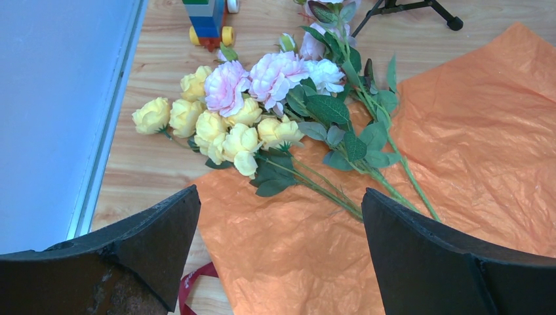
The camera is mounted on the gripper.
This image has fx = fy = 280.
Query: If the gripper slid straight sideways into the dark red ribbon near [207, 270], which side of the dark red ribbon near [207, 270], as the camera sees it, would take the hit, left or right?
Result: right
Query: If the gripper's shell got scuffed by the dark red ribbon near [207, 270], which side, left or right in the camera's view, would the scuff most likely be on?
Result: left
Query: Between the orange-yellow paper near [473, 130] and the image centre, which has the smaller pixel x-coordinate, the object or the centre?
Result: the centre
